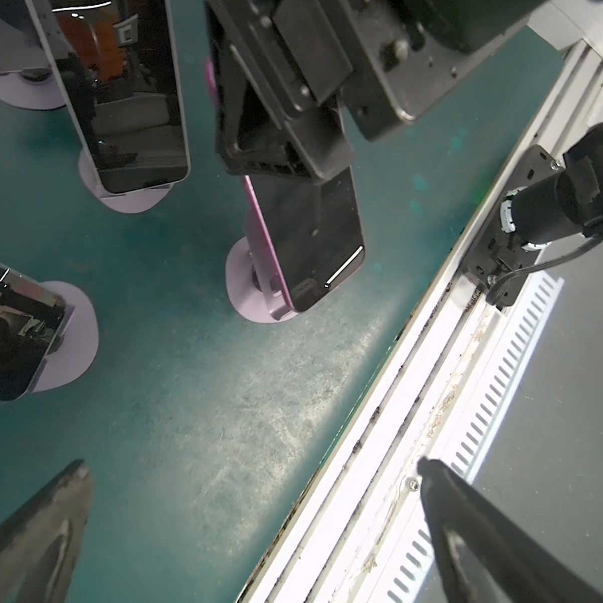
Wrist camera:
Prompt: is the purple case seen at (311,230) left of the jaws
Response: No

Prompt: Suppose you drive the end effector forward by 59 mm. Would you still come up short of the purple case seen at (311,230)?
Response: Yes

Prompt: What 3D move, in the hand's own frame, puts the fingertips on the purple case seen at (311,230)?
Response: 37 mm right, 26 mm up, 136 mm forward

